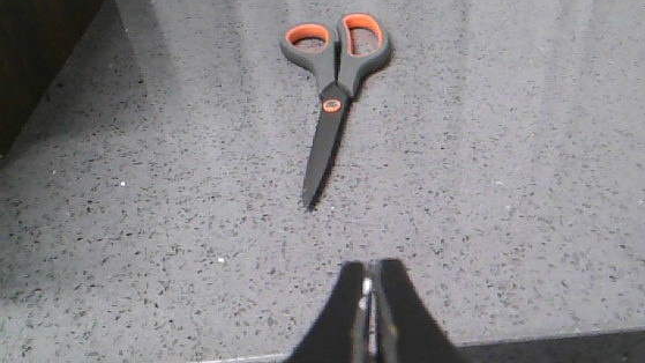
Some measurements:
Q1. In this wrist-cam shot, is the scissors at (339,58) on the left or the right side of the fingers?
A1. left

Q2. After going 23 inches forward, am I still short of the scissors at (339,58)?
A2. no

